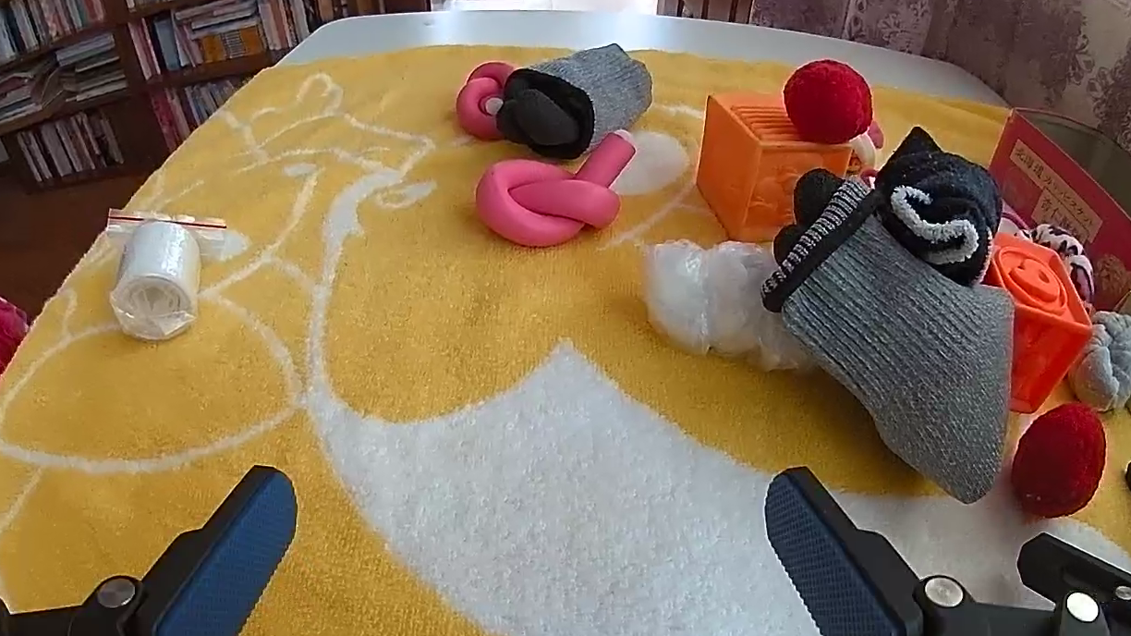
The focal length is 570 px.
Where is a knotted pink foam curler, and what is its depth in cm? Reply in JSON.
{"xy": [532, 203], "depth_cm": 24.1}
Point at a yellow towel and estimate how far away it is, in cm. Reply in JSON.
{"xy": [528, 625], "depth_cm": 13.4}
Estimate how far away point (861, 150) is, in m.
0.272
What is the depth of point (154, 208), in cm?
27.9
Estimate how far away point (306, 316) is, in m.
0.218
